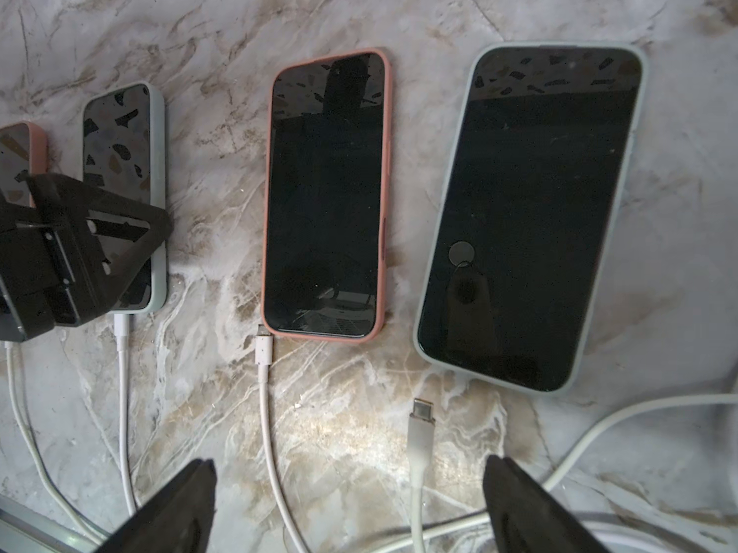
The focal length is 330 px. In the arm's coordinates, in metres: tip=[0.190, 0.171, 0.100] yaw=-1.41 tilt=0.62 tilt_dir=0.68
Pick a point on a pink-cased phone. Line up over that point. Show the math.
Pink-cased phone: at (388, 69)
Going straight down, the gripper lands at: (410, 398)
Gap right in the picture ≈ -0.009 m
Gap up in the picture ≈ 0.164 m
Picture right, in the arm's axes = (cos(yaw), sin(yaw)) = (cos(-1.41), sin(-1.41)) = (0.160, -0.987)
Picture up, in the arm's axes = (-sin(yaw), cos(yaw)) = (0.987, 0.160)
Move = gap right × picture right + gap up × picture up = -0.009 × (0.160, -0.987) + 0.164 × (0.987, 0.160) = (0.160, 0.035) m
New position = tip + move = (0.190, 0.171) + (0.160, 0.035) = (0.350, 0.206) m
Distance to move = √(0.160² + 0.035²) = 0.164 m
Lined up to begin with (within 0.02 m)? 0.164 ≥ 0.02, so no
